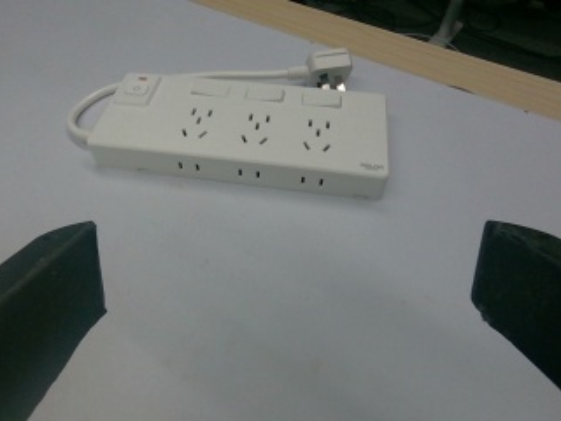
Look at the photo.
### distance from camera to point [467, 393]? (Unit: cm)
Around 20.0 centimeters.

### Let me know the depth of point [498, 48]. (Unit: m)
Around 1.510 meters.

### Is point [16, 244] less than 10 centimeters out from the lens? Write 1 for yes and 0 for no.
0

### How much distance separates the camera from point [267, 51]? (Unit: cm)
Around 37.4 centimeters.

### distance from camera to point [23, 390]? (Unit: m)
Around 0.060 meters.

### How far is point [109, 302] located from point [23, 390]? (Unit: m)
Around 0.171 meters.

